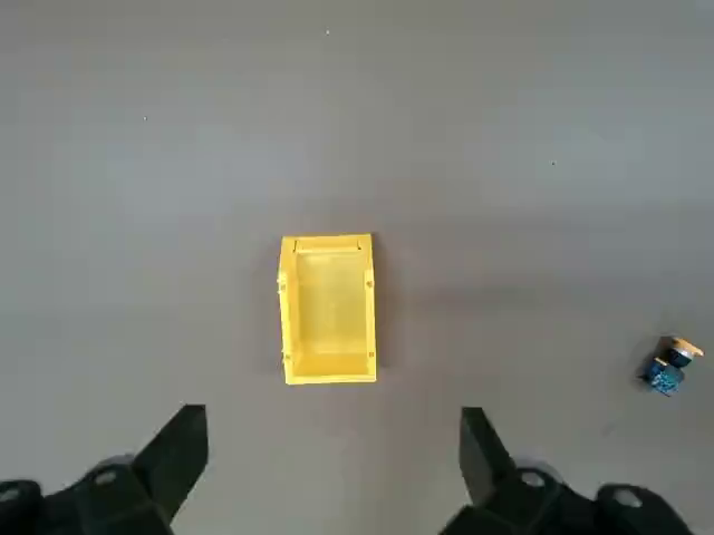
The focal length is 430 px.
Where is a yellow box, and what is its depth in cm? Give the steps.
Position in the image: (326, 272)
Edge pixels: (324, 236), (329, 382)
Apparent size = √((329 − 324)² + (382 − 236)²) = 146 px
Real size ≈ 18.6 cm
Distance = focal length × real size ÷ apparent size = 430 × 18.6 ÷ 146 = 54.8 cm
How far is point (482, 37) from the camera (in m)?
0.535
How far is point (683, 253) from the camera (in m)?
0.589
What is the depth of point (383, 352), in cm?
61.1
